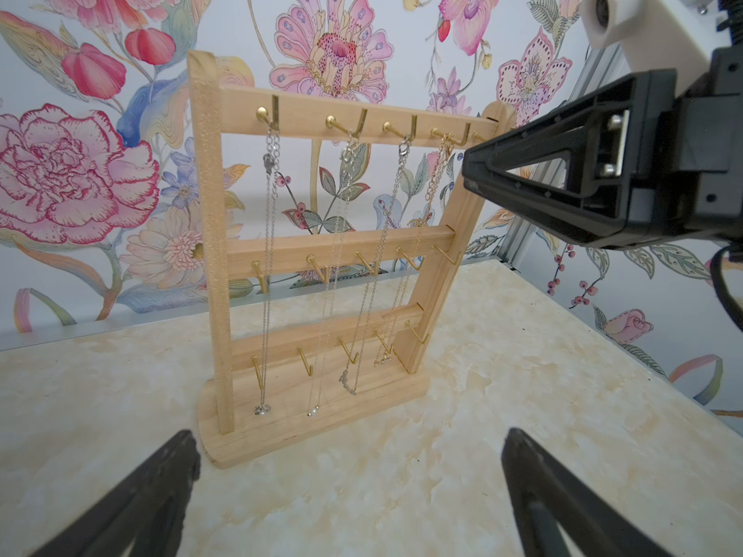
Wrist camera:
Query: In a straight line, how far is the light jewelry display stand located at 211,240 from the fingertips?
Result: ~13.9 cm
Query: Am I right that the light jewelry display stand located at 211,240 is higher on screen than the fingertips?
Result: yes
